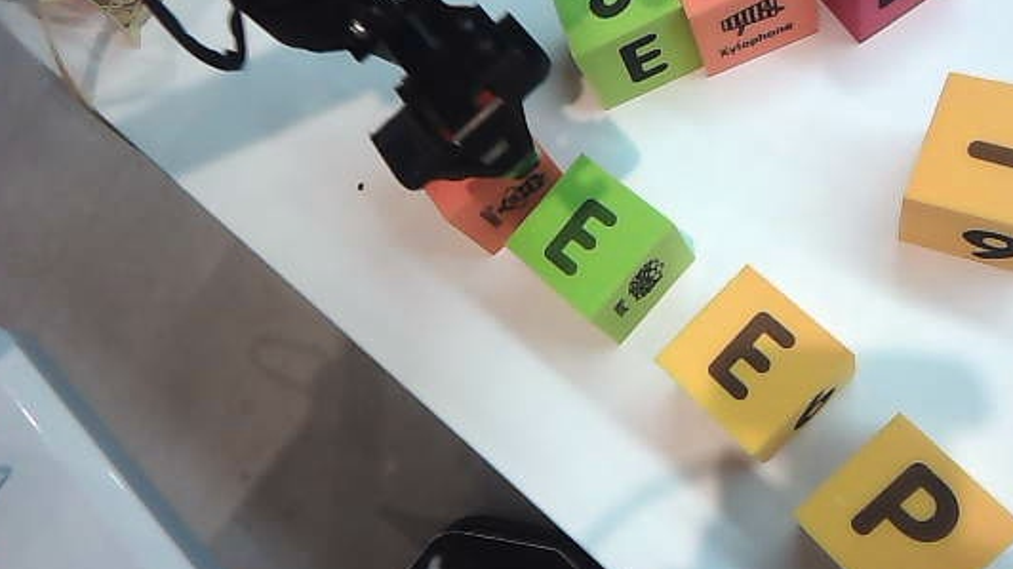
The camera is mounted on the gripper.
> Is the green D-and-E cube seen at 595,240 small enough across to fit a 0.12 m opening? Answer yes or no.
Yes
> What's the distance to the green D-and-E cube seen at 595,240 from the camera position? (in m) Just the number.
0.341
